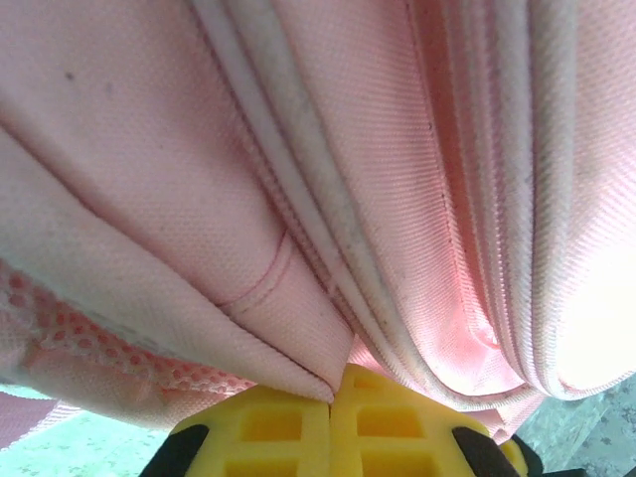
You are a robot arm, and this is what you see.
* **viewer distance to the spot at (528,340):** 0.086 metres
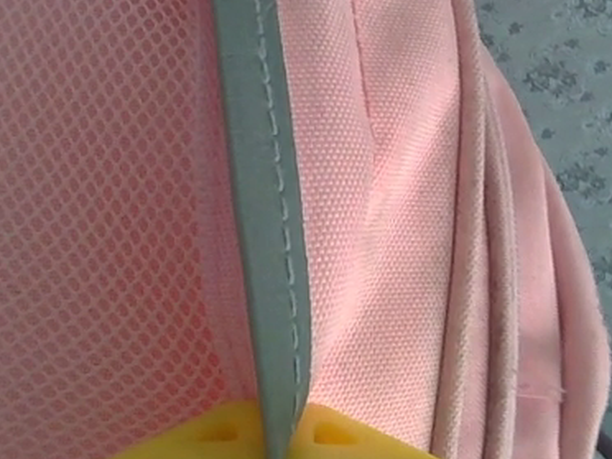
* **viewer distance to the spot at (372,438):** 0.080 metres
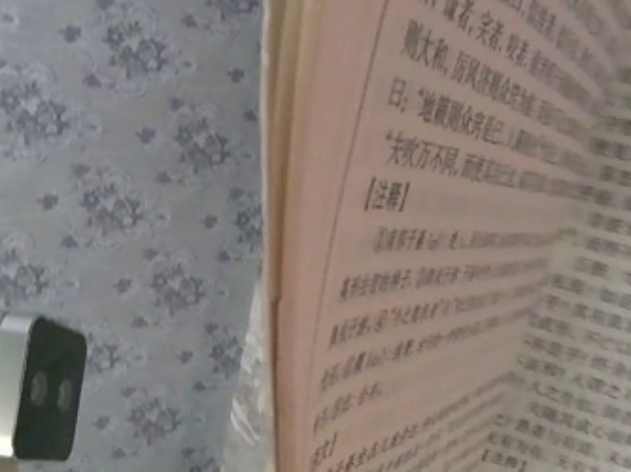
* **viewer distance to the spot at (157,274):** 0.583 metres
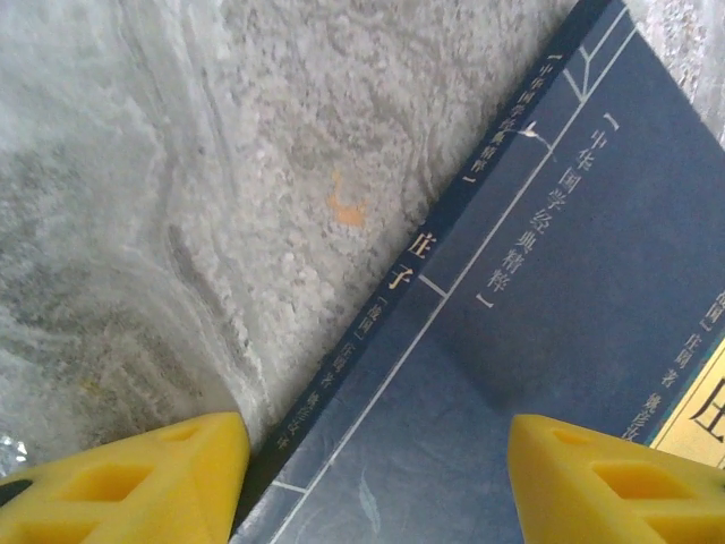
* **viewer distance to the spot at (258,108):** 0.074 metres
